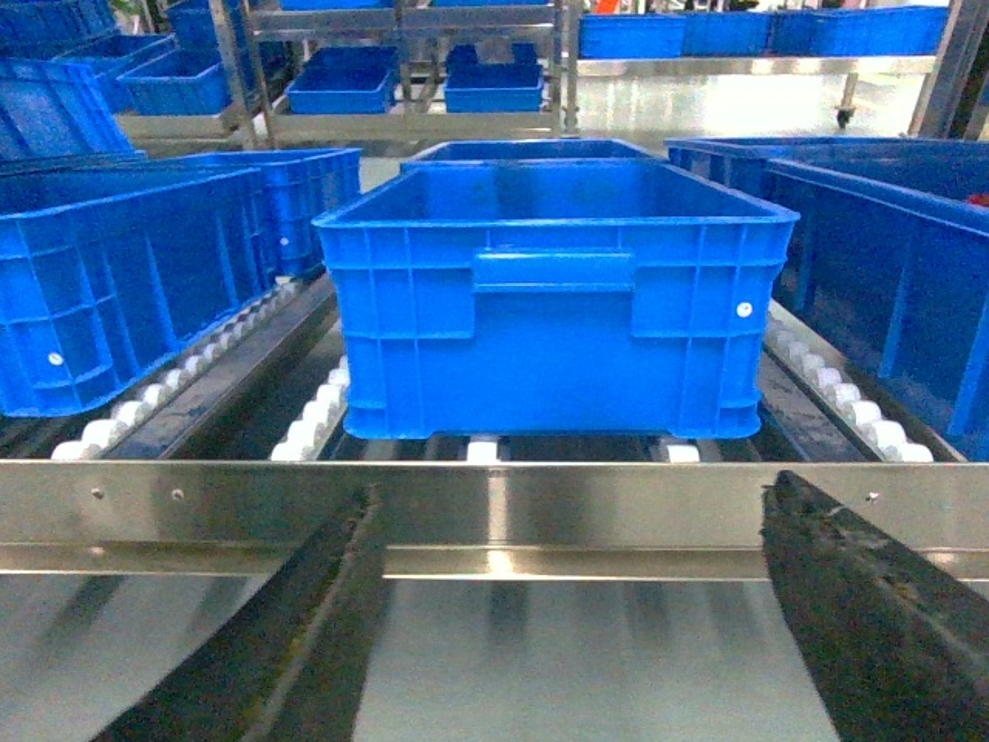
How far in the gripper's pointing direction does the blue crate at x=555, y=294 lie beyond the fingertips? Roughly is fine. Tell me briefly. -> About 31 cm, forward only.
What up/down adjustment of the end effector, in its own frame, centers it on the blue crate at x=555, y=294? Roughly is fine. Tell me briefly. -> The gripper should go 8 cm down.
